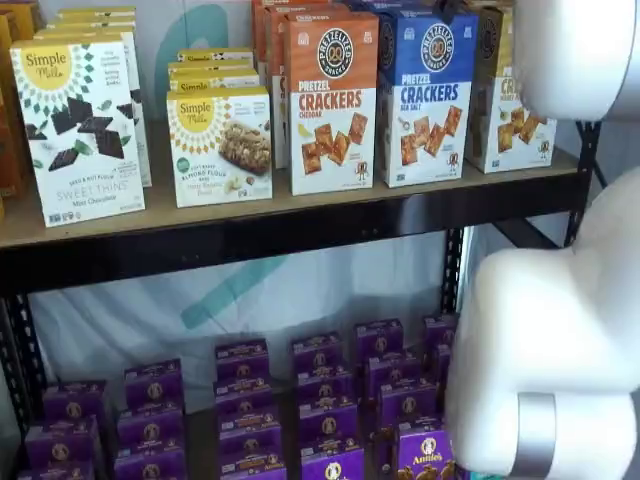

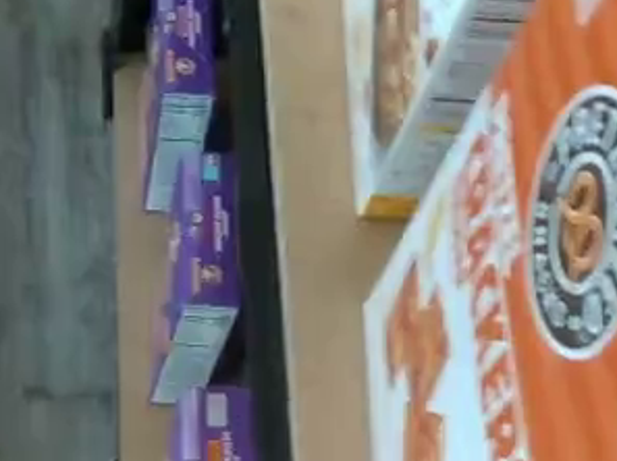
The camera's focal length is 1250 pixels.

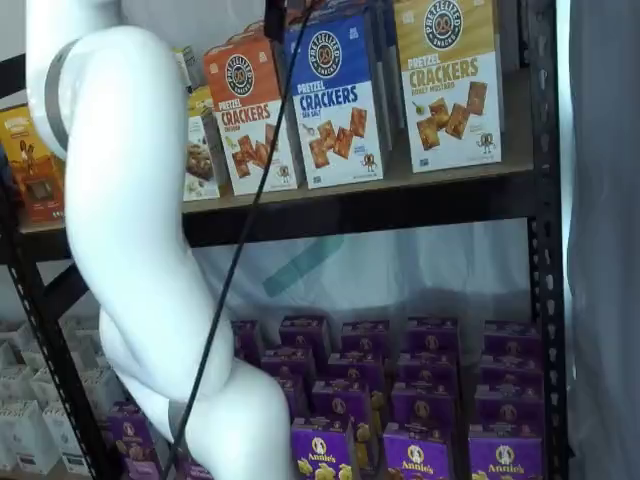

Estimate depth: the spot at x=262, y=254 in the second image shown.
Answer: 19 inches
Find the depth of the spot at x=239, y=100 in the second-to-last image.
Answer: 21 inches
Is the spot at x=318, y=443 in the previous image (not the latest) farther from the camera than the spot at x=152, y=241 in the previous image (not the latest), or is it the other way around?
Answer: The spot at x=152, y=241 in the previous image (not the latest)
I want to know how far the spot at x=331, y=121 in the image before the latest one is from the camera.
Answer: 19 inches
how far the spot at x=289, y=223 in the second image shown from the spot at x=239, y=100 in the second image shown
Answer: 4 inches
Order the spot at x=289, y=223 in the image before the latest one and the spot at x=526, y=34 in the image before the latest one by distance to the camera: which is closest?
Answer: The spot at x=526, y=34 in the image before the latest one
